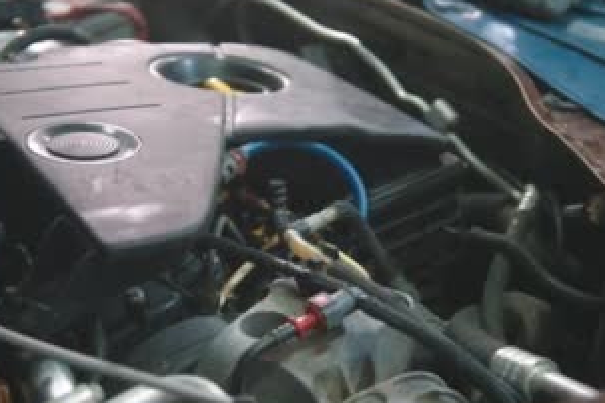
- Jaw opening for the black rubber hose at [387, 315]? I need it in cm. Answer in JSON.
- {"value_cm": 2.2}
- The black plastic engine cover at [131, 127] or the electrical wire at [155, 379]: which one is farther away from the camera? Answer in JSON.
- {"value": "black plastic engine cover"}
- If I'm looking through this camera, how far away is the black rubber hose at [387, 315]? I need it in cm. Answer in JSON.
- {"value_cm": 118.9}
